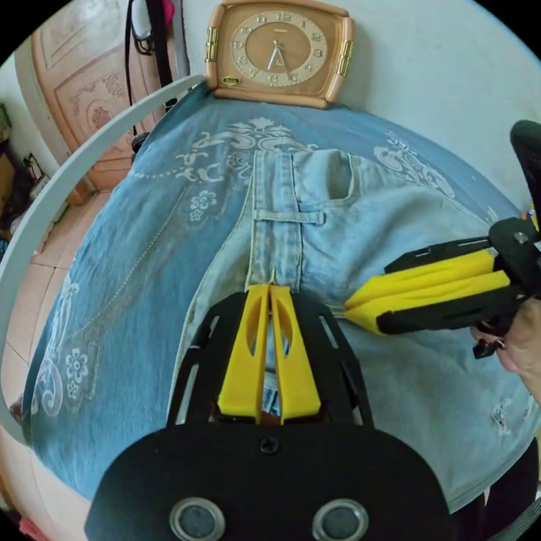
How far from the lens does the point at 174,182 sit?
0.32m

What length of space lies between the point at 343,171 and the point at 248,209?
17.5 cm

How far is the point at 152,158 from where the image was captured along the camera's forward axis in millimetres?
349

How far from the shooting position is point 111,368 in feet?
0.56

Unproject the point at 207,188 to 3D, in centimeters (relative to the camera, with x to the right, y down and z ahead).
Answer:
(-10.4, -13.9, 31.5)

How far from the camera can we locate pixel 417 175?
0.43 m

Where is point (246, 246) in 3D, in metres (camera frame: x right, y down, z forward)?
(-0.030, -0.029, 0.242)

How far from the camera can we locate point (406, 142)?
20.59 inches

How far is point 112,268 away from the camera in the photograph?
0.23 metres

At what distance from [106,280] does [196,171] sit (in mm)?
245

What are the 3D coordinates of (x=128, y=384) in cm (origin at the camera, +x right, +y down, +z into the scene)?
(-16.2, 12.4, 16.6)

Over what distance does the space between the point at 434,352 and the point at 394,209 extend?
22.6 cm

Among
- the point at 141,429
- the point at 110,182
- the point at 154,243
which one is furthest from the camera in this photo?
the point at 110,182

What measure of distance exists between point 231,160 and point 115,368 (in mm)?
389

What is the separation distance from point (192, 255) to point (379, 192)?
316 millimetres

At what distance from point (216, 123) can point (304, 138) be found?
9.13 inches

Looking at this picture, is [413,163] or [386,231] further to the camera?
[413,163]

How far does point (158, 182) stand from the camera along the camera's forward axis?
316 millimetres

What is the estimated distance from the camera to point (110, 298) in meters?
0.21

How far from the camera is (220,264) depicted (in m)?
0.23

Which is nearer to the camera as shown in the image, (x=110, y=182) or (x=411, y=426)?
(x=411, y=426)

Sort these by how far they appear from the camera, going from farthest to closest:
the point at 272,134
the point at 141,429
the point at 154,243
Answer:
the point at 272,134 → the point at 154,243 → the point at 141,429

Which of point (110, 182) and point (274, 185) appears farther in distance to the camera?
point (110, 182)
